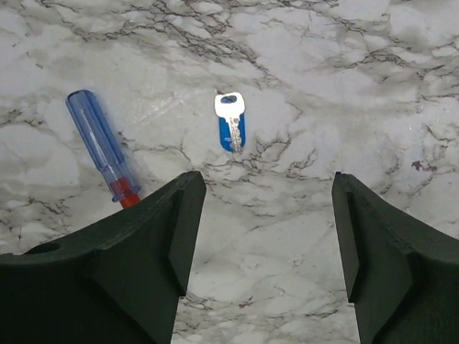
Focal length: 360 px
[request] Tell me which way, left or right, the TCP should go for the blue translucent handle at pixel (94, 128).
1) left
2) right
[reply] 1)
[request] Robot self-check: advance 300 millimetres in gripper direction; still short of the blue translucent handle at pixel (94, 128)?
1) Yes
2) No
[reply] 2)
